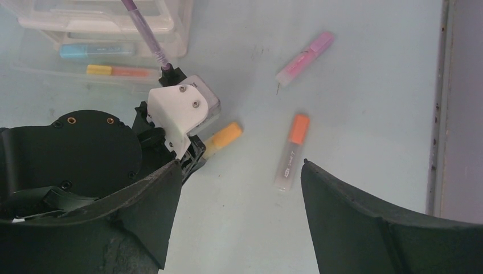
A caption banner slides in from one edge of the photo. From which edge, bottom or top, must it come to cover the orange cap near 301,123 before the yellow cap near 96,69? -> Bottom.
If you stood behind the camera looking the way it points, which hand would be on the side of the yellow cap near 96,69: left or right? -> Left.
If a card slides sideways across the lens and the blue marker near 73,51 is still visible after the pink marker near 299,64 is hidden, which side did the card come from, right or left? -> Right.
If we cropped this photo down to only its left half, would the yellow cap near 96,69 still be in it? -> Yes.
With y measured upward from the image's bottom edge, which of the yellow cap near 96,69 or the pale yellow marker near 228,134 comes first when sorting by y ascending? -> The pale yellow marker.
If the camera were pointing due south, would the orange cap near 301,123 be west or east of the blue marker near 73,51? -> West.
